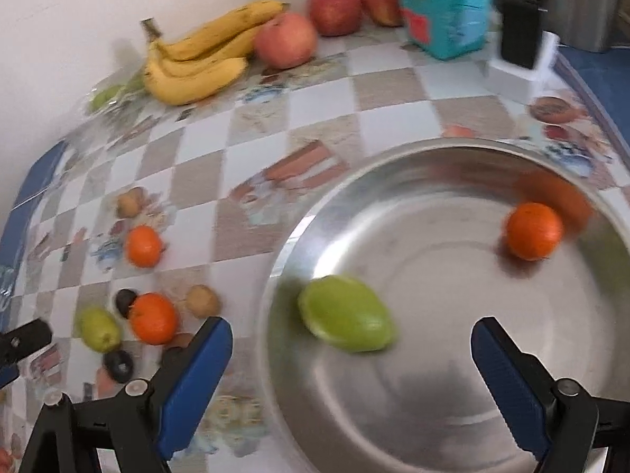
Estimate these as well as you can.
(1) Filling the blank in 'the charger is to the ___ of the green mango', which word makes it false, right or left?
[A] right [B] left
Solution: B
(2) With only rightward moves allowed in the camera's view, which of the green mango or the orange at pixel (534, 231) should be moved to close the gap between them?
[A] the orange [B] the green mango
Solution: B
